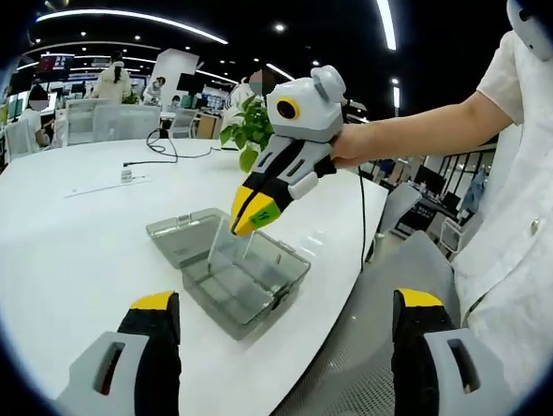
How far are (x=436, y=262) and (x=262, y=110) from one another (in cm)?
75.1

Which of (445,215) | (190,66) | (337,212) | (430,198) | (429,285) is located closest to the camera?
(429,285)

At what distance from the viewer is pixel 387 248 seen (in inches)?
83.62

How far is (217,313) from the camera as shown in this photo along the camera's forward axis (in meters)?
0.194

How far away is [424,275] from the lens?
0.698 feet

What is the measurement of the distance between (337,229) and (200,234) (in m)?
0.389

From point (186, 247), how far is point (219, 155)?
2.515 feet

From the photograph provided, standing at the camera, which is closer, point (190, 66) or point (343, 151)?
point (343, 151)

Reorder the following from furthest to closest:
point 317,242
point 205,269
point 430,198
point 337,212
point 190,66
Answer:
point 190,66, point 430,198, point 337,212, point 317,242, point 205,269

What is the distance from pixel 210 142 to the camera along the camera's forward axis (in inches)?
47.26

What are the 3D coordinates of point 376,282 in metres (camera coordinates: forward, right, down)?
(0.305, 0.179, 0.135)

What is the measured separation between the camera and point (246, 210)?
19.1 centimetres

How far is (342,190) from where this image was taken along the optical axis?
1.020 m

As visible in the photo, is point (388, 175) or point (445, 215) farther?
point (388, 175)

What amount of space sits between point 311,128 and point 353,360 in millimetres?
272

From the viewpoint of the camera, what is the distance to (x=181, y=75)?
9.524 feet

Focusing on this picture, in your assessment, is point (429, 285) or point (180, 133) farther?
point (180, 133)

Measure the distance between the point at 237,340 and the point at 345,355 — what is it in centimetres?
13.8

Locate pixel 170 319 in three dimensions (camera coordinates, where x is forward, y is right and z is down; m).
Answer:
(0.076, -0.053, 0.055)

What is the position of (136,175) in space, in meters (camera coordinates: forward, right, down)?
(0.494, -0.438, -0.099)

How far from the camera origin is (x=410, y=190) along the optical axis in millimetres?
1091

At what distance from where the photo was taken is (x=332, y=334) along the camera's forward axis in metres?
0.246

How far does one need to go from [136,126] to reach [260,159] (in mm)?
1132
